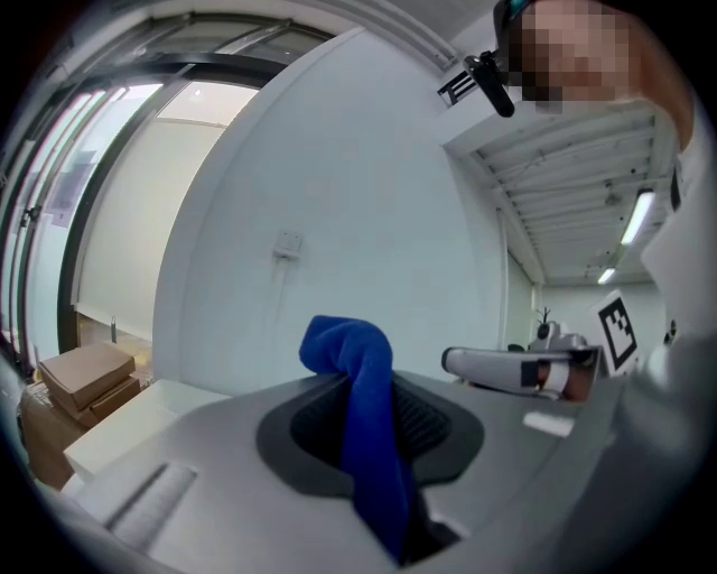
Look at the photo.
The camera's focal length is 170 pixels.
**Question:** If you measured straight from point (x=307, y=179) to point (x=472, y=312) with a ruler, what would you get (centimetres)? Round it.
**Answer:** 123 centimetres.

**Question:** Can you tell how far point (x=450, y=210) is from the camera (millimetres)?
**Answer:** 972 millimetres.

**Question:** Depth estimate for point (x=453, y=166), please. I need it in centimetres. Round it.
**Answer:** 107 centimetres.

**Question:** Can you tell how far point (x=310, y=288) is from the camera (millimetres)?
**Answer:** 537 millimetres.

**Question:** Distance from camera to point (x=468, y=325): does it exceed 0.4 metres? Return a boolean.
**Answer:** True

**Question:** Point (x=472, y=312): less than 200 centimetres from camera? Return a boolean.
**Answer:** True

